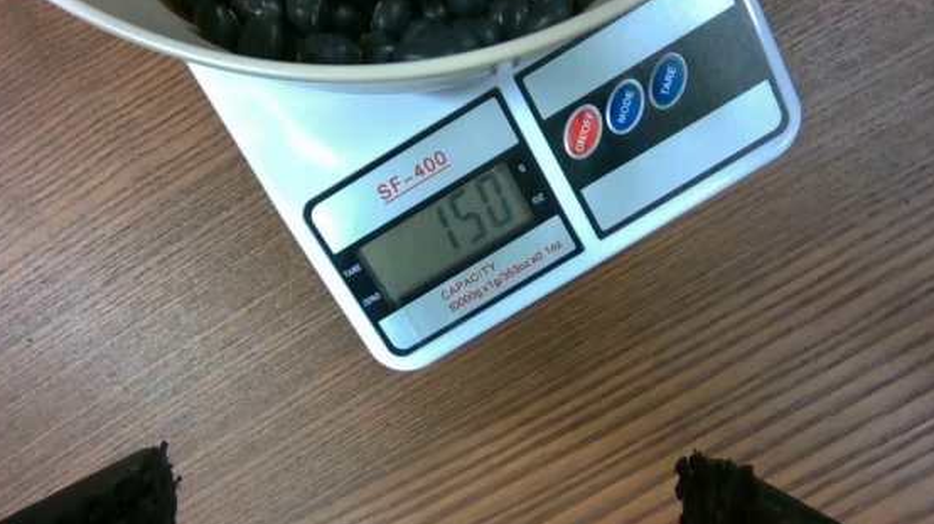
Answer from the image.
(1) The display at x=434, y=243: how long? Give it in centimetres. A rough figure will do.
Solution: 5 cm
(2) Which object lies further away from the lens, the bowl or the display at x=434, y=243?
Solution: the display
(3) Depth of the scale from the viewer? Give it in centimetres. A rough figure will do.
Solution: 16 cm
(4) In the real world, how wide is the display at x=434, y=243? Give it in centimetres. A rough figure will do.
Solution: 2 cm
